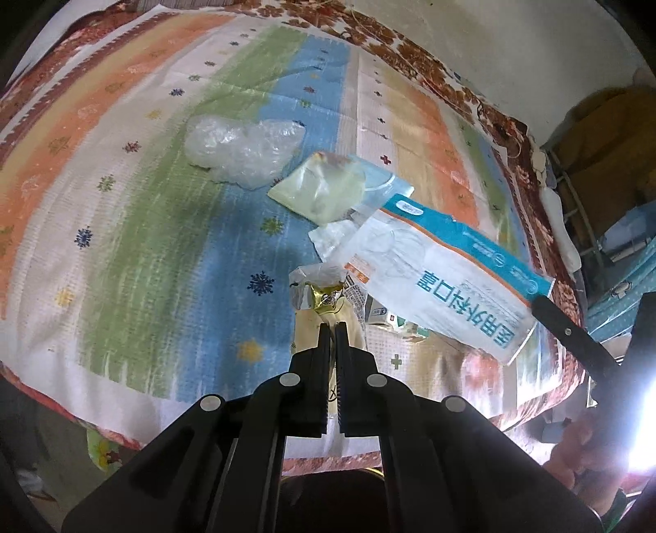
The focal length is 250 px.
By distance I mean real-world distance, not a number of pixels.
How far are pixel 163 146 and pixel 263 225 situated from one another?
157 mm

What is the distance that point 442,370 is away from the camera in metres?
0.266

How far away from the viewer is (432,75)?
0.654 m

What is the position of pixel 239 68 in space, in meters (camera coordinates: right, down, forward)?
(-0.158, -0.345, 0.304)

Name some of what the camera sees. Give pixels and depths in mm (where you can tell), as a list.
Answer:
- striped cloth [135, 230]: 174 mm
- cream snack wrapper [324, 304]: 130 mm
- crumpled clear plastic bag [242, 148]
- pale green packet [320, 189]: 238 mm

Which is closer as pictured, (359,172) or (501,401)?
(359,172)

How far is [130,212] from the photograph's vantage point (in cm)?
17.6

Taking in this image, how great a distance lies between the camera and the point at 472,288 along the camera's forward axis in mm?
156

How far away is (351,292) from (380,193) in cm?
16.9

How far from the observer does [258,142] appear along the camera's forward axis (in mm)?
192

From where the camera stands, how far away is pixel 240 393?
0.572 feet

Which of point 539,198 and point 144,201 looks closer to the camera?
point 144,201

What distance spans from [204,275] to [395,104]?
1.696ft

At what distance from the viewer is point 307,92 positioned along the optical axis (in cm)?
34.6

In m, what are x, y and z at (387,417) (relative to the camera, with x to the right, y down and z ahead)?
(0.016, 0.041, 0.061)

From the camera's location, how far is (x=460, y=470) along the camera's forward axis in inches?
1.67

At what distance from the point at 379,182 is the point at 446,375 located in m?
0.243

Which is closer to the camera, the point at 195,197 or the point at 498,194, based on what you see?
the point at 195,197
